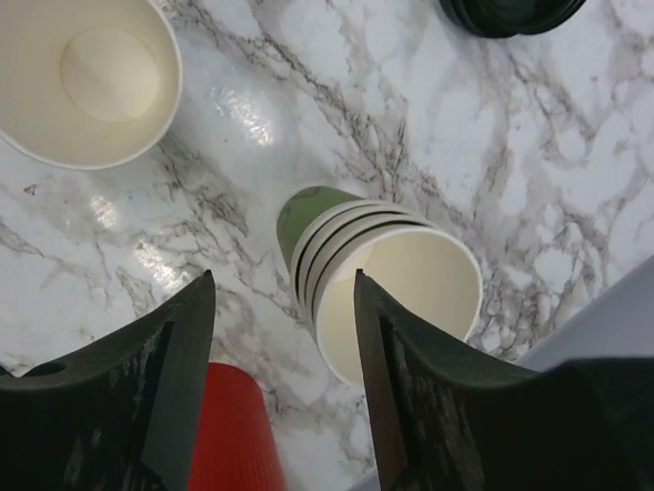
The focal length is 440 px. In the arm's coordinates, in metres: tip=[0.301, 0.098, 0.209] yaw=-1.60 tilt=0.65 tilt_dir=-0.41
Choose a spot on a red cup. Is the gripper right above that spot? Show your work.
Red cup: pixel (235, 457)
Going straight down, the gripper lands at: (223, 185)
Gap right in the image ~ -0.011 m, ignoring height (the point only appears right of the landing spot because of the viewpoint)
Gap up in the image ~ -0.161 m
Image right, in the arm's axes = (cos(yaw), sin(yaw)) = (cos(-1.60), sin(-1.60)) = (-0.029, -1.000)
Image up, in the arm's axes = (-sin(yaw), cos(yaw)) = (1.000, -0.029)
Move = gap right * image right + gap up * image up = -0.011 * (-0.029, -1.000) + (-0.161) * (1.000, -0.029) = (-0.161, 0.016) m
Goal = tip + move = (0.301, 0.098) + (-0.161, 0.016) = (0.140, 0.114) m
Distance to move = sqrt((-0.161)**2 + 0.016**2) = 0.162 m
Lined up (within 0.02 m)? 0.162 >= 0.02, so no
